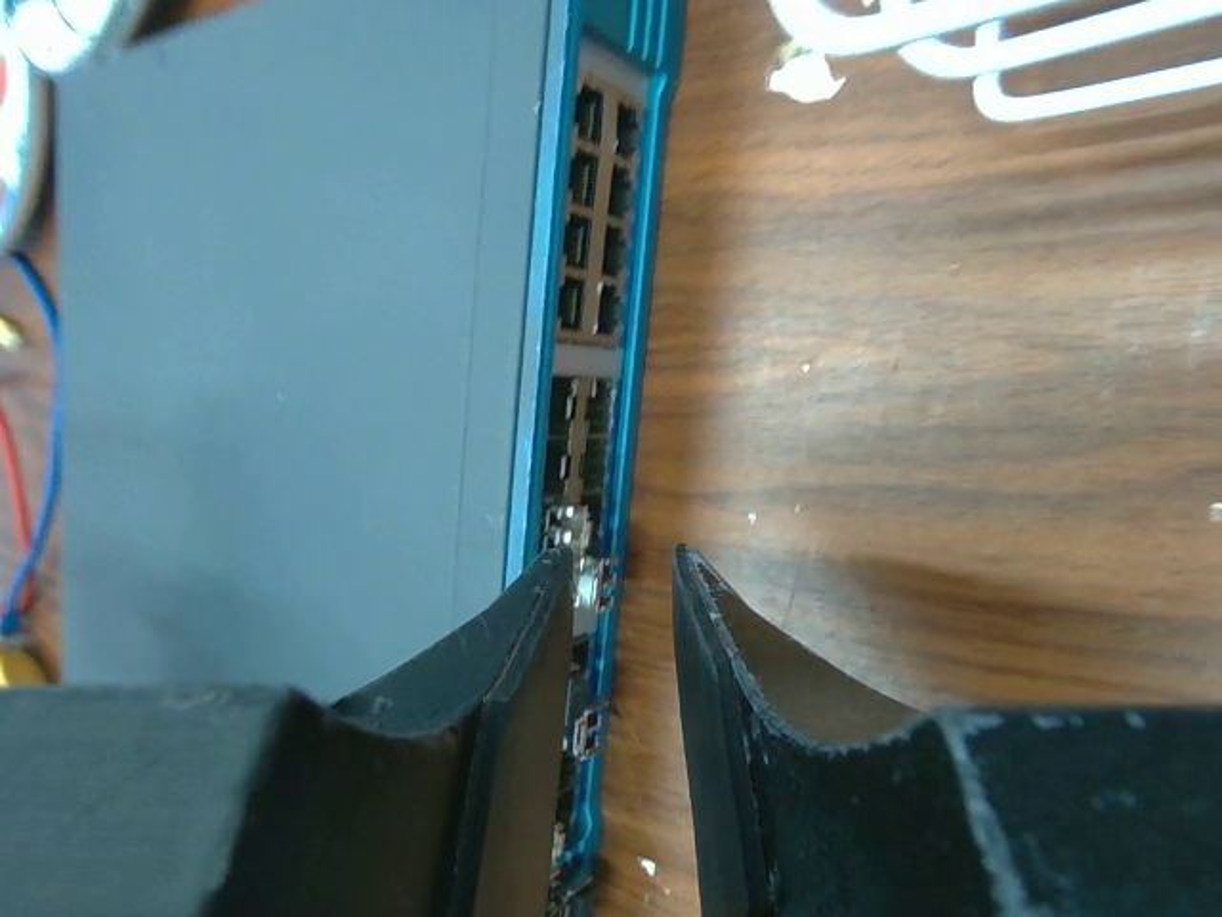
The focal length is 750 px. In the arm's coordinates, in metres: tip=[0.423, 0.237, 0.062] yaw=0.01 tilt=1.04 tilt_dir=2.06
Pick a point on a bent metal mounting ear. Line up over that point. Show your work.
Bent metal mounting ear: at (62, 33)
Going straight down, the gripper lands at: (728, 544)
Gap right in the picture ≈ -0.324 m
Gap up in the picture ≈ 0.218 m
Picture right, in the arm's axes = (cos(yaw), sin(yaw)) = (cos(0.01), sin(0.01)) = (1.000, 0.010)
Picture up, in the arm's axes = (-sin(yaw), cos(yaw)) = (-0.010, 1.000)
Move = gap right * picture right + gap up * picture up = -0.324 * (1.000, 0.010) + 0.218 * (-0.010, 1.000) = (-0.326, 0.215) m
New position = tip + move = (0.423, 0.237) + (-0.326, 0.215) = (0.097, 0.452) m
Distance to move = sqrt((-0.326)^2 + 0.215^2) = 0.391 m
Lined up to begin with (within 0.02 m)? 0.391 >= 0.02, so no
